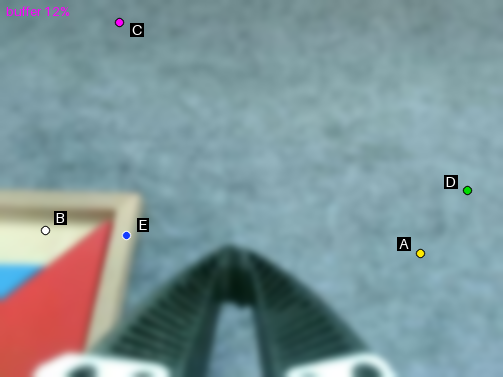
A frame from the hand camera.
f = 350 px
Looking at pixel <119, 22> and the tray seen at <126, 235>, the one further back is pixel <119, 22>.
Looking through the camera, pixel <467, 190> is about 18.2 cm away.
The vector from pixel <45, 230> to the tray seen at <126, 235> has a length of 4.3 cm.
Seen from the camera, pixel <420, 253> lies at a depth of 16.8 cm.
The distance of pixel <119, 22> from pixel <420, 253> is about 23.5 cm.
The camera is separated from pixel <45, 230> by 17.5 cm.
